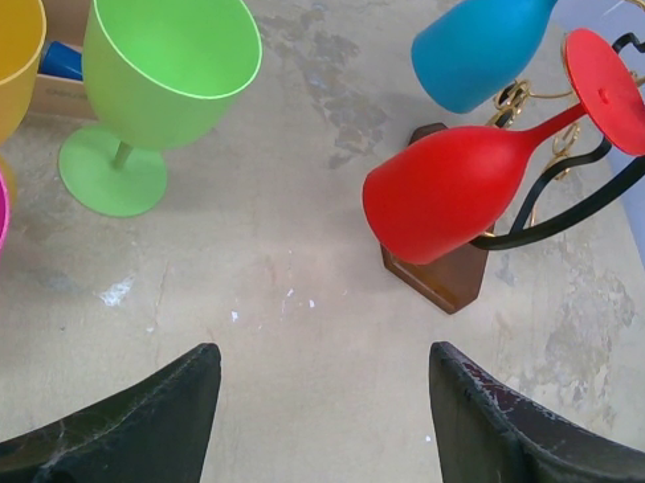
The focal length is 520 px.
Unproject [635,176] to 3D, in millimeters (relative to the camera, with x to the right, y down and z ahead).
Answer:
(217, -45, 345)

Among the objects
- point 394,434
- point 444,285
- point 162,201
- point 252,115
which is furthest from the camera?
point 444,285

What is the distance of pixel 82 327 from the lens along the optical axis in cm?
34.2

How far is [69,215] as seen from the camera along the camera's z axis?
363 mm

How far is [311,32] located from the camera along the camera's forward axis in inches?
21.84

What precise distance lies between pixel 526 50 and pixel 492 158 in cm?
15.4

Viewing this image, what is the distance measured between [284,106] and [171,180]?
145 mm

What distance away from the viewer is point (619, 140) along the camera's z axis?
9.65 inches

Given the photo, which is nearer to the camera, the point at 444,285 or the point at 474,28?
the point at 474,28

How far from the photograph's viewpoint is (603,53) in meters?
0.27

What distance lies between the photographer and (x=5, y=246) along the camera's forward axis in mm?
336

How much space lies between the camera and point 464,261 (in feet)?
1.77

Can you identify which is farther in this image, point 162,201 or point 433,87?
point 433,87

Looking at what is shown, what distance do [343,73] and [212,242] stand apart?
10.16 inches

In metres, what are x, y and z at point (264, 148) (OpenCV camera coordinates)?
(-0.052, -0.083, 0.470)

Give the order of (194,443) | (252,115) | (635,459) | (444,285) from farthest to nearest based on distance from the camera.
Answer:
(444,285) → (252,115) → (194,443) → (635,459)

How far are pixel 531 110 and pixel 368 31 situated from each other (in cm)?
29.9

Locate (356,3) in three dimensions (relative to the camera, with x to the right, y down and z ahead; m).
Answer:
(0.041, -0.279, 0.614)

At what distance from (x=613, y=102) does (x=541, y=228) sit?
158mm

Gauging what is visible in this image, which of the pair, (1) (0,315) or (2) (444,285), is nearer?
(1) (0,315)

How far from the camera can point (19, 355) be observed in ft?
1.05

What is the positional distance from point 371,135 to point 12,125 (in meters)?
0.37

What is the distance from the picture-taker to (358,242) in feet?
1.61
